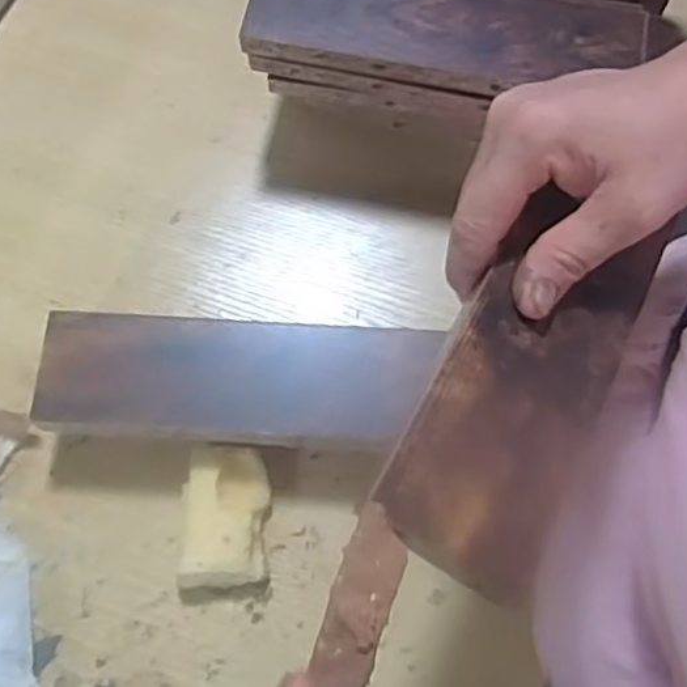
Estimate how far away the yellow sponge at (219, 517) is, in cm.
45.8
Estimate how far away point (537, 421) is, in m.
0.294
